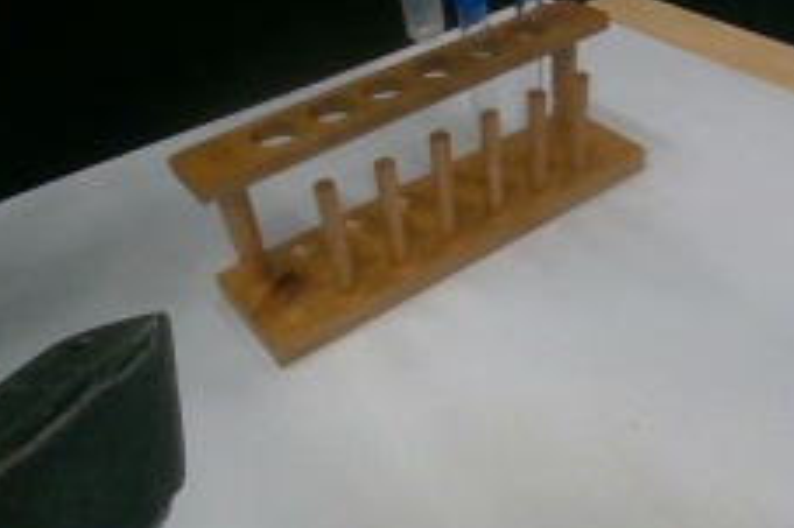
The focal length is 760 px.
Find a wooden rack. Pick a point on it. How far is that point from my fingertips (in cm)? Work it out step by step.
Where the fingertips would meet: pixel (531, 344), depth ≈ 11.2 cm
Wooden rack: pixel (316, 284), depth ≈ 36.9 cm
Forward = object depth − fingertip depth = 36.9 − 11.2 = 25.7 cm
Right of the fingertips ≈ -8.4 cm
Down from the fingertips ≈ -1.4 cm
Total distance = √(forward² + right² + down²) = √(25.7² + (-8.4)² + (-1.4)²) = 27.1 cm
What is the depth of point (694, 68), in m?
0.541
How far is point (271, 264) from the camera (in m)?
0.374
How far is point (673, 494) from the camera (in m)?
0.284
